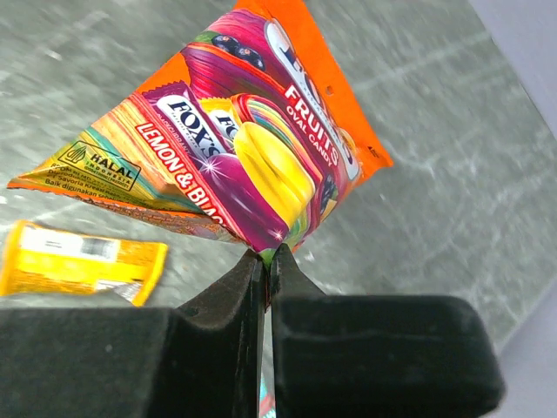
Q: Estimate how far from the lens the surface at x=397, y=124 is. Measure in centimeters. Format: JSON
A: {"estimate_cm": 41.7}
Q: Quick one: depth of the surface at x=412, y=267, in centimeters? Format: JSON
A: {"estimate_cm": 42.1}
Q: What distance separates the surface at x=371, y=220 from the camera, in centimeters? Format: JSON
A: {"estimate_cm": 40.6}
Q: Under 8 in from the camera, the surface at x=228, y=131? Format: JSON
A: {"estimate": true}
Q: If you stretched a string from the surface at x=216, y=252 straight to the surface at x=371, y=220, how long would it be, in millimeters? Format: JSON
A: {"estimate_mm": 183}
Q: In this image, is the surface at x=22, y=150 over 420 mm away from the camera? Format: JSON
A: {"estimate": false}
